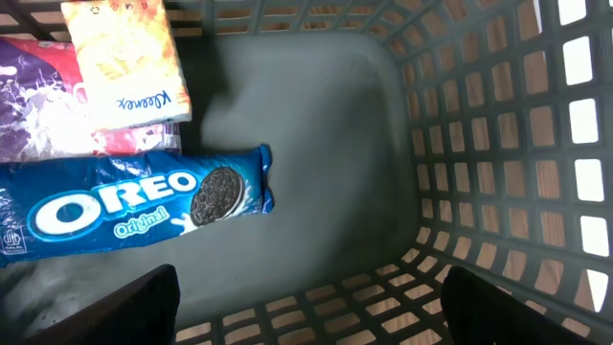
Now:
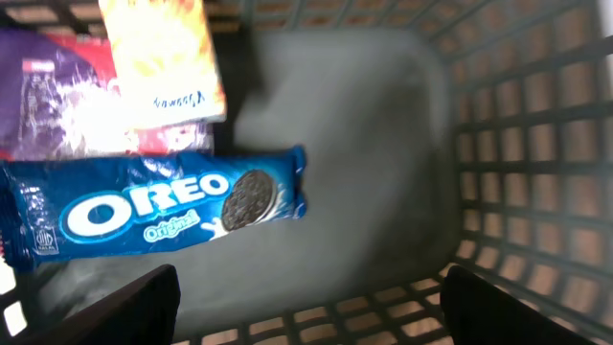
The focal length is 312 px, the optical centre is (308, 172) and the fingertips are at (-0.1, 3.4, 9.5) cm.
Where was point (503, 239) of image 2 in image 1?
[454, 223]
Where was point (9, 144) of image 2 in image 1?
out of view
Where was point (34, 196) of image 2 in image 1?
[1, 197]
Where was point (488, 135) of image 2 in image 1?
[436, 130]
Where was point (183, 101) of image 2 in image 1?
[149, 103]
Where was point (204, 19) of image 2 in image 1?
[167, 26]
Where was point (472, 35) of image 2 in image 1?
[418, 39]
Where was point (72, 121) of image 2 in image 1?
[36, 123]
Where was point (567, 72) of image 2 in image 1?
[496, 71]
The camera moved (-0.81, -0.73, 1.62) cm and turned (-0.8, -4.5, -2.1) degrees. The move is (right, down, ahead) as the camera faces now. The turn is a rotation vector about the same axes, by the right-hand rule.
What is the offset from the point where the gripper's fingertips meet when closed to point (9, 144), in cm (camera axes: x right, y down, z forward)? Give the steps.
In image 1: out of view, so can't triangulate
Estimated depth ≈ 17.0 cm
Right of the camera ≈ -16.5 cm
Down from the camera ≈ -1.6 cm
Offset = (right, down, depth) - fingertips = (-16.5, -1.6, 17.0) - (-0.1, 3.4, 9.5) = (-16.4, -5.0, 7.5) cm
Is that point where the fingertips would close? no
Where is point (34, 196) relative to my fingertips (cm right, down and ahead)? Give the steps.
In image 1: (1, 197)
Lens distortion: small
Without the rotation = (1, 197) rotated by (0.8, 4.5, 2.1) degrees = (45, 181)
Shift in y = 181 - 196 = -15 px
Pixels from centre = 181 - 172 = 9 px
Depth = (focal length * move down - pixels from centre * move ahead) / shift = (312 * (-0.73) - 9 * 1.62) / (-15) = (-227.76 - 14.58) / (-15) = -242.34 / (-15) = 16.2 cm
Right of the camera ≈ -14.4 cm
Down from the camera ≈ 1.3 cm
Offset = (right, down, depth) - fingertips = (-14.4, 1.3, 16.2) - (-0.1, 3.4, 9.5) = (-14.3, -2.1, 6.7) cm
Is that point where the fingertips would close? no
